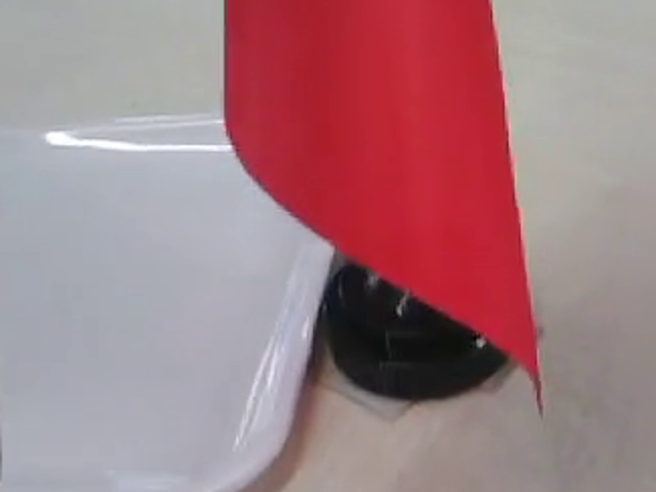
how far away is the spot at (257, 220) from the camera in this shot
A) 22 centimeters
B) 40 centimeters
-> B)
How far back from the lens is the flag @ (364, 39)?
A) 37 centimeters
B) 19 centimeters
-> B)
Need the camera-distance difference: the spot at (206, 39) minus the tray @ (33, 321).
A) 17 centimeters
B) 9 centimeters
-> A)
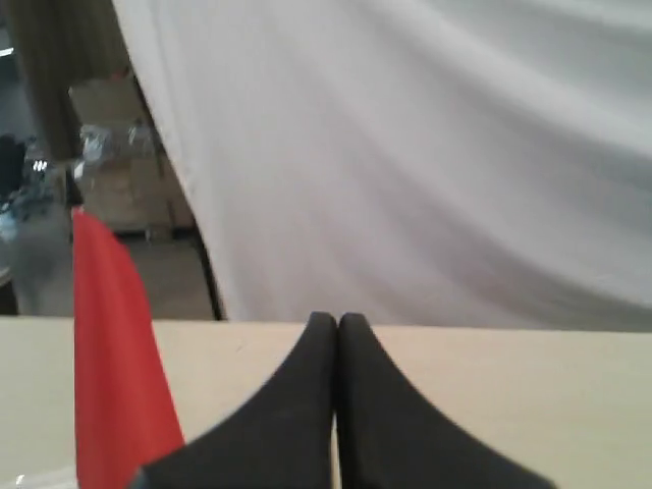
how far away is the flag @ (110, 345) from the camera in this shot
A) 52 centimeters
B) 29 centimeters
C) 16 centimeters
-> B)
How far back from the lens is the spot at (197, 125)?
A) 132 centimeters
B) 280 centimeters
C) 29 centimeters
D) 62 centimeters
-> A)
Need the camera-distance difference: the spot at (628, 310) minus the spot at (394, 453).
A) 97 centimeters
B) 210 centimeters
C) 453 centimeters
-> A)
